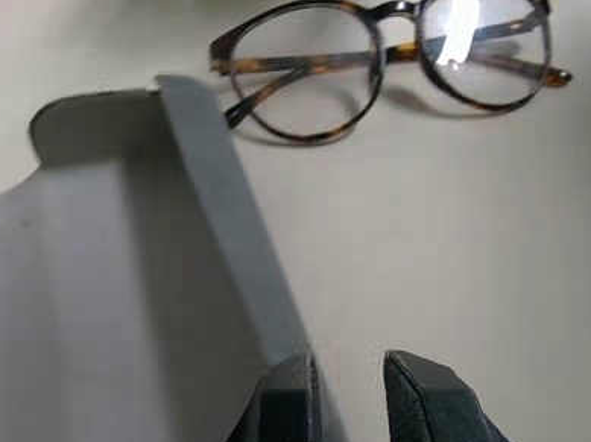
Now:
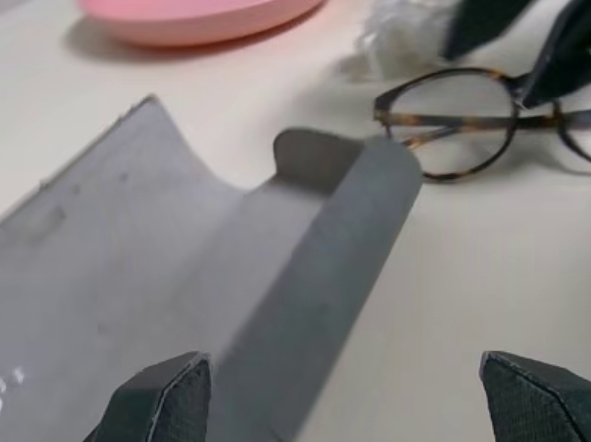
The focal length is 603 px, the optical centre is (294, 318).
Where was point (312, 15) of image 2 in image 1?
out of view
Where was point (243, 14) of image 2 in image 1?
out of view
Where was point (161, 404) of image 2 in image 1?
on the gripper
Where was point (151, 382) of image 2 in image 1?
on the gripper
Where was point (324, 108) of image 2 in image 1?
[136, 52]
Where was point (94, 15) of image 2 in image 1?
out of view
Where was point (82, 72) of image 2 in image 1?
out of view
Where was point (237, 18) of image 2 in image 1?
out of view
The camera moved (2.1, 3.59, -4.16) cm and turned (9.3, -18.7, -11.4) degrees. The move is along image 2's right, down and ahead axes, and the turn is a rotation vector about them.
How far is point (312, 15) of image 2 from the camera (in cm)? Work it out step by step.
Match in image 1: out of view, so can't triangulate
Estimated depth ≈ 38.7 cm
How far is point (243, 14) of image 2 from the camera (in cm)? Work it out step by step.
Match in image 1: out of view, so can't triangulate
Estimated depth ≈ 35.8 cm
